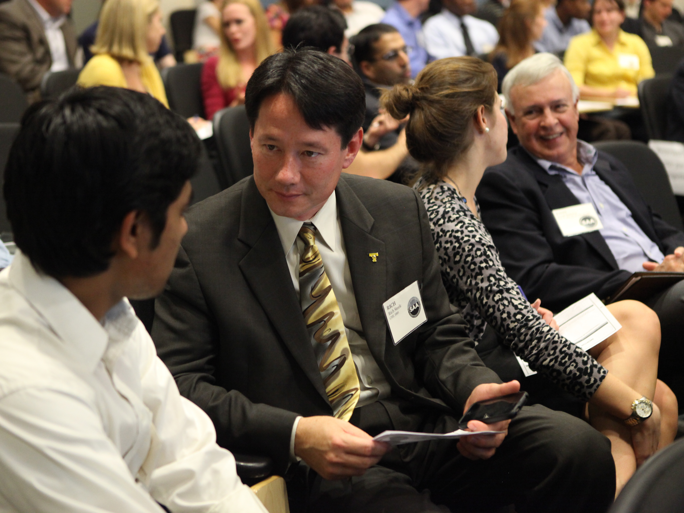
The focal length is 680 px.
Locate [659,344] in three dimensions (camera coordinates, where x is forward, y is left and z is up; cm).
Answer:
(195, -90, -25)

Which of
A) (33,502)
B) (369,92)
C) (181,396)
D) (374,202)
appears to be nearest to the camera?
(33,502)

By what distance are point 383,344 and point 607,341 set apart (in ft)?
2.52

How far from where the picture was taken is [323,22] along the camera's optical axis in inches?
130

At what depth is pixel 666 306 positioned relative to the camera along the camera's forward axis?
2.07 metres

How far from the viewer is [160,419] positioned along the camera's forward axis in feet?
3.50

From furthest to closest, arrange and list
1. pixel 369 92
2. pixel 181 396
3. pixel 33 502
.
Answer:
pixel 369 92 → pixel 181 396 → pixel 33 502

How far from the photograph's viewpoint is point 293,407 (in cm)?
144

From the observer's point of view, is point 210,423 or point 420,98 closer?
point 210,423

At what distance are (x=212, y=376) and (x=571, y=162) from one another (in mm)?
1664

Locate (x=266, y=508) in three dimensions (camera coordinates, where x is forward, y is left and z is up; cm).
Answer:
(118, 13, -44)

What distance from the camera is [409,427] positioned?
1523 mm

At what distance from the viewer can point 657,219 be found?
2637 mm

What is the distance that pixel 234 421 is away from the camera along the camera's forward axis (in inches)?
51.6

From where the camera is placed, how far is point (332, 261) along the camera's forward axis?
5.00 ft

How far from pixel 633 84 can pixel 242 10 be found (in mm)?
3067

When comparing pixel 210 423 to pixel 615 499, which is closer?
pixel 615 499

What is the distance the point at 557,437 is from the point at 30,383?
1088 millimetres

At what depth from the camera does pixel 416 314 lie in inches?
61.7

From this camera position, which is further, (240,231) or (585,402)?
(585,402)

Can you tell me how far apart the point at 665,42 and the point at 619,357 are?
6.32m

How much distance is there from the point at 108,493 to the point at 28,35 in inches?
173

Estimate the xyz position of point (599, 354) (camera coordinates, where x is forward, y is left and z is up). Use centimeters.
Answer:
(191, -72, -27)
